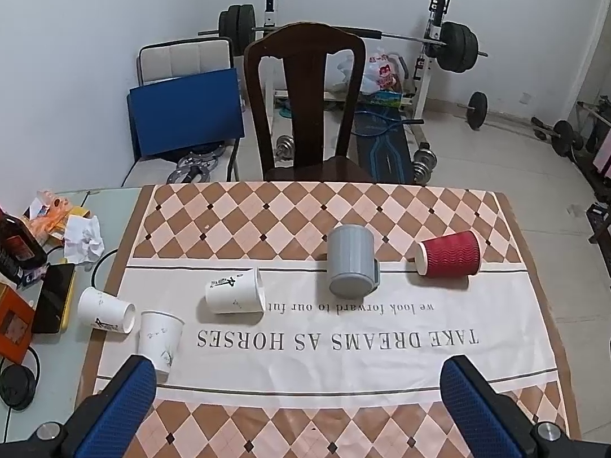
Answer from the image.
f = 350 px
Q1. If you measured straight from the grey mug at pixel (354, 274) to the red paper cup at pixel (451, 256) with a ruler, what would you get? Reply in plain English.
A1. Estimated: 7.1 inches.

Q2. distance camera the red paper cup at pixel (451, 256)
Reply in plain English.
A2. 21.5 inches, roughly.

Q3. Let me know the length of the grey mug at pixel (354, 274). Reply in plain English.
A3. I'd put the grey mug at pixel (354, 274) at 4.7 inches.

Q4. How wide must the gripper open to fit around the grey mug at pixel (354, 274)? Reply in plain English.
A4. Probably around 3.2 inches.

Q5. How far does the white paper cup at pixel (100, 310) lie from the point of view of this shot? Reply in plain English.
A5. Roughly 19.0 inches from the viewpoint.

